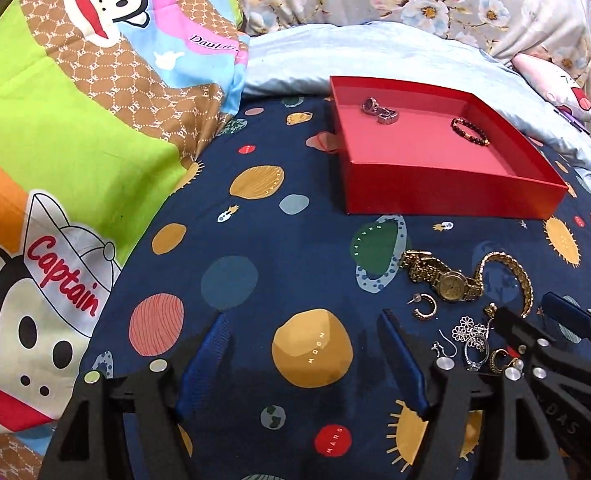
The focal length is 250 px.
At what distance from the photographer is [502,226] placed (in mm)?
174

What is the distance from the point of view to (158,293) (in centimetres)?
16.4

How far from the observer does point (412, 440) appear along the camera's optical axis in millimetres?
93

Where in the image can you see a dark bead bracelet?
(469, 130)

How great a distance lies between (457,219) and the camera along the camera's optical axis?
18.2 centimetres

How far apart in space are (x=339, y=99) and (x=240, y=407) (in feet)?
1.237

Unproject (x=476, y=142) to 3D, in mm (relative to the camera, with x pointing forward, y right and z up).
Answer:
(263, 246, 136)

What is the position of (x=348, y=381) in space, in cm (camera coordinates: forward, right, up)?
(12.0, 2.9, -7.7)

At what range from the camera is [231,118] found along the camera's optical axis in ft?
1.137

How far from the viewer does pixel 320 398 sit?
0.116 meters

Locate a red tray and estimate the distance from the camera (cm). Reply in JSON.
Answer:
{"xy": [443, 193], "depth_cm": 16.6}

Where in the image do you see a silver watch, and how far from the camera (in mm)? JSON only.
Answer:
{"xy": [378, 109], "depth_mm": 298}

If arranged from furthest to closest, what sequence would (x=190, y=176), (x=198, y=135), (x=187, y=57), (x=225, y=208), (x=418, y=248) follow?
(x=187, y=57) > (x=198, y=135) > (x=190, y=176) > (x=225, y=208) > (x=418, y=248)

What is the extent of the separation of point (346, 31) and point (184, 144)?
907 millimetres

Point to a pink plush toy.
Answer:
(555, 77)

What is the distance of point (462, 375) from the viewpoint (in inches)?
2.32

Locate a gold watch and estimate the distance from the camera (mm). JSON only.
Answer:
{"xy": [448, 281], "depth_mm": 141}

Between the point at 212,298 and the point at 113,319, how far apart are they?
0.292ft

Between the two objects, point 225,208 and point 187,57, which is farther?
point 187,57

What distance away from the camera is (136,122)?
8.78 inches

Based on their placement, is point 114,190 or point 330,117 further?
point 330,117

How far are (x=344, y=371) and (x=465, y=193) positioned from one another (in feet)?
0.519

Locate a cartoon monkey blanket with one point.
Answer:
[74,143]
